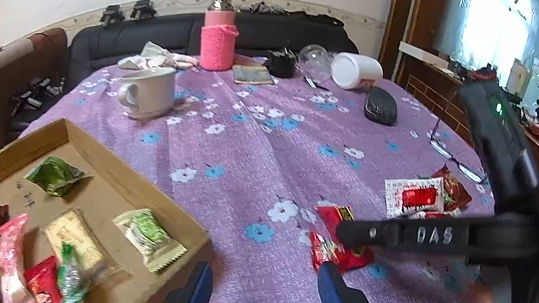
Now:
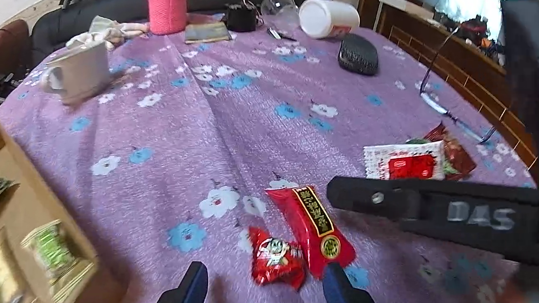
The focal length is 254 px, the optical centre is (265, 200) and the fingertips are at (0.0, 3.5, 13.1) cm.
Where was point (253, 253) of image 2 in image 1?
[311, 245]
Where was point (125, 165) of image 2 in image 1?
[202, 177]
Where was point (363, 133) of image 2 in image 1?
[383, 172]
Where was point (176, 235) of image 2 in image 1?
[250, 230]
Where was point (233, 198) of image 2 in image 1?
[294, 208]
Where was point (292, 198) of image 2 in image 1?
[334, 213]
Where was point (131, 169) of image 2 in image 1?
[208, 181]
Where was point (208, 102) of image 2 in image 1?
[267, 137]
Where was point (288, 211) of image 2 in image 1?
[329, 222]
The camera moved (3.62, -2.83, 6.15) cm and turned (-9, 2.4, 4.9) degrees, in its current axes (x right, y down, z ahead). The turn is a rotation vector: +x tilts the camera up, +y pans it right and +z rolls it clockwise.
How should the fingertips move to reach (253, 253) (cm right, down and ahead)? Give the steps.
Same point in image 1: (311, 245)
Lens distortion: small
Without the rotation = (311, 245) rotated by (9, -2.4, -4.9) degrees = (301, 201)
Disparity in y = 201 − 253 = -52 px
Pixels from centre = 201 − 200 = 1 px
Depth = (focal length × move down − pixels from centre × move ahead) ÷ disparity = (254 × (-2.83) − 1 × 6.15) ÷ (-52) = (-718.82 − 6.15) ÷ (-52) = -724.97 ÷ (-52) = 13.9 cm
Right of the camera = (x − centre x) × depth ÷ focal length = (253 − 265) × 13.9 ÷ 254 = -0.7 cm
Down from the camera = (y − centre y) × depth ÷ focal length = (253 − 200) × 13.9 ÷ 254 = 2.9 cm
From the fingertips = (right, down, depth) − fingertips = (-0.7, 2.9, 13.9) − (0.0, 3.5, 13.1) = (-0.7, -0.6, 0.8) cm
Would the fingertips close on that exact spot? maybe
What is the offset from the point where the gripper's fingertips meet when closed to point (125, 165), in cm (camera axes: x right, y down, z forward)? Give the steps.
Same point in image 1: (202, 177)
Lens distortion: too large to triangulate
Depth ≈ 18.4 cm
Right of the camera ≈ -11.5 cm
Down from the camera ≈ -2.8 cm
From the fingertips = (right, down, depth) − fingertips = (-11.5, -2.8, 18.4) − (0.0, 3.5, 13.1) = (-11.5, -6.3, 5.3) cm
Would the fingertips close on that exact spot? no
